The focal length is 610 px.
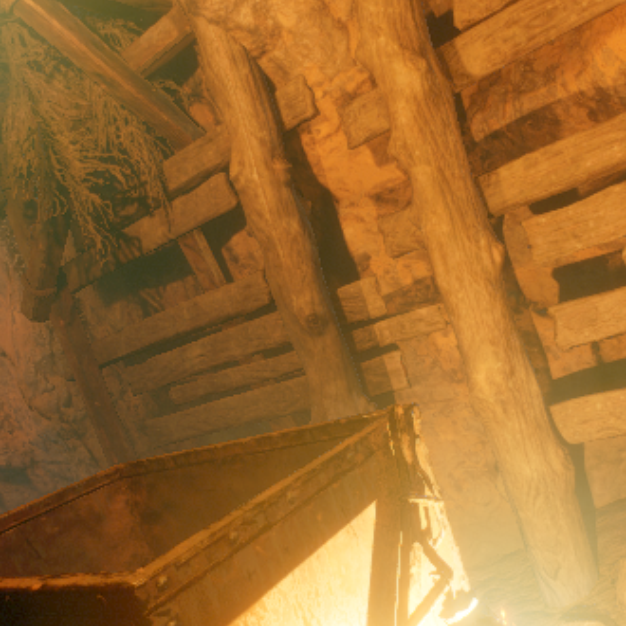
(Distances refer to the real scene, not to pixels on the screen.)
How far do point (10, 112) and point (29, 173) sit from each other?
0.85 meters

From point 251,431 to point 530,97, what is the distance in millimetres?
3478

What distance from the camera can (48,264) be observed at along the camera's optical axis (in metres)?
5.20

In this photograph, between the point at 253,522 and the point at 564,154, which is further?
the point at 564,154

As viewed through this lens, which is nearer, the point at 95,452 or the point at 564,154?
the point at 564,154

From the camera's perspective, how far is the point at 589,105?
332 cm

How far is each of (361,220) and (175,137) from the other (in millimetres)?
1514

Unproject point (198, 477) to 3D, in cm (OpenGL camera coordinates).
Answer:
(-42, -63, -229)

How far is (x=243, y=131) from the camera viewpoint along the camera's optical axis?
153 inches

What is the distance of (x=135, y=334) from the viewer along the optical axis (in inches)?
205

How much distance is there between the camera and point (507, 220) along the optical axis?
3763 millimetres

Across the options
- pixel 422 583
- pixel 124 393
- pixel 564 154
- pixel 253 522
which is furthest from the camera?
pixel 124 393

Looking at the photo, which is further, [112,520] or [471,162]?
[471,162]

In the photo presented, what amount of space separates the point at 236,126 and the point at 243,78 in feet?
0.90

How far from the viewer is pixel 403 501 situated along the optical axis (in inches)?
58.2

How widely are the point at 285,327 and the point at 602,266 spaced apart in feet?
6.58

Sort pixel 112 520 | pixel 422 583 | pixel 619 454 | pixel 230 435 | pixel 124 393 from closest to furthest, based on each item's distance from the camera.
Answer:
pixel 422 583, pixel 112 520, pixel 619 454, pixel 230 435, pixel 124 393

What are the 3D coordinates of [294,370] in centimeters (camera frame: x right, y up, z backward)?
(-11, -43, -431)

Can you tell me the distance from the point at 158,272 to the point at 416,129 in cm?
317

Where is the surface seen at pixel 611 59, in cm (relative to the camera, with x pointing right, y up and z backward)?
(153, 127, -308)

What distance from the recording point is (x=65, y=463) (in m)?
7.18

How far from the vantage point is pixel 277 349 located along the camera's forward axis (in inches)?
182

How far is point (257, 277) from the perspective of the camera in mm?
4331
